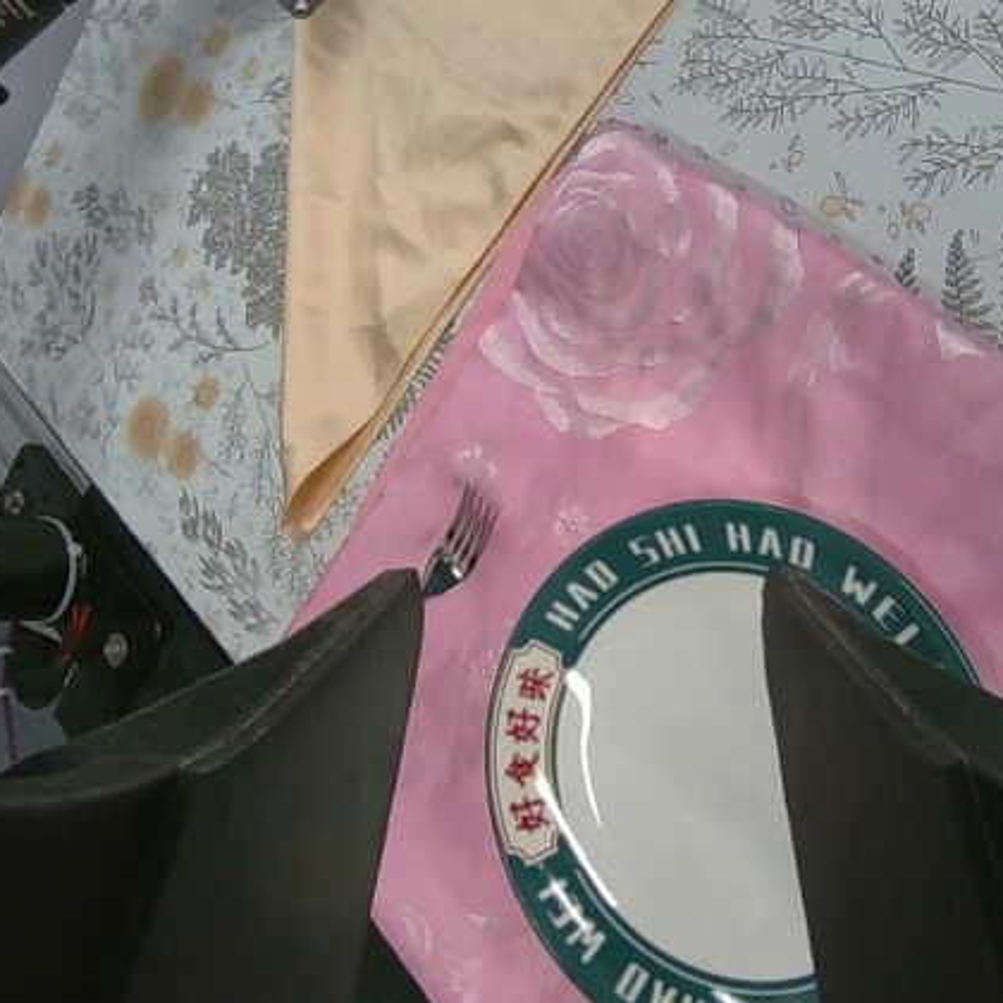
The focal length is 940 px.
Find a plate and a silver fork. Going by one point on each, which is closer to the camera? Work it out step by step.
Plate: pixel (631, 746), depth ≈ 36.8 cm
Silver fork: pixel (466, 536), depth ≈ 42.7 cm
Compare the depths: 36.8 < 42.7
Closer: plate
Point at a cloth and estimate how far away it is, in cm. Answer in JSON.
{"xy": [662, 345], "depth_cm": 37.8}
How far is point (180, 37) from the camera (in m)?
0.591
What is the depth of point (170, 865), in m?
0.064
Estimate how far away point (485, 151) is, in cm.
45.1
